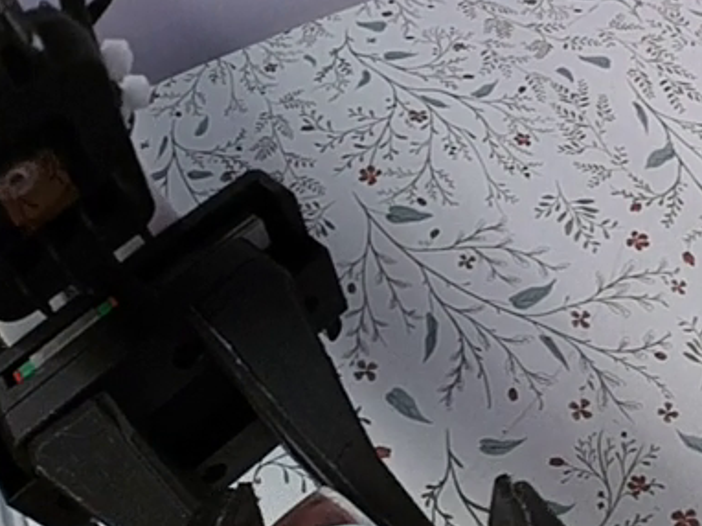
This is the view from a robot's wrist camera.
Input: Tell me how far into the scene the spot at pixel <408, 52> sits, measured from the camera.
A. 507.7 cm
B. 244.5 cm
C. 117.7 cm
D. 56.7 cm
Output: D
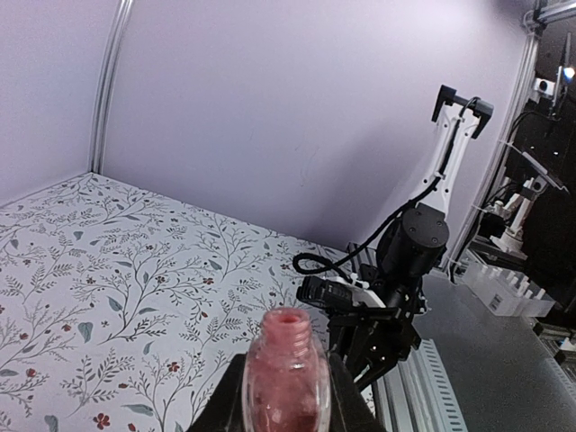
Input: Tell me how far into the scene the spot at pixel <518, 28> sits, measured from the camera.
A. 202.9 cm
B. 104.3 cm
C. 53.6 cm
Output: C
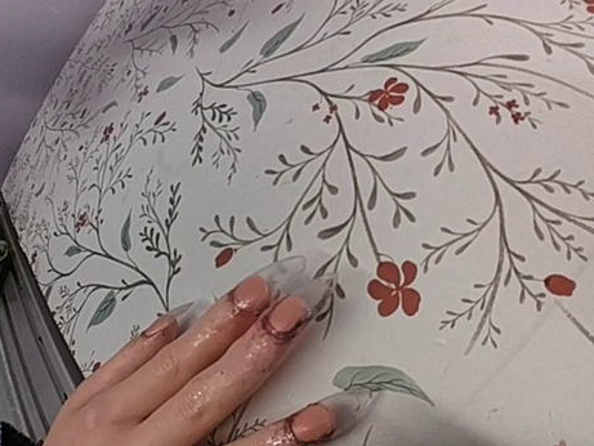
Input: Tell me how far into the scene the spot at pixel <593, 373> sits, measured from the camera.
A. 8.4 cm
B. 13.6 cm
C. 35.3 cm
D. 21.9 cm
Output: A
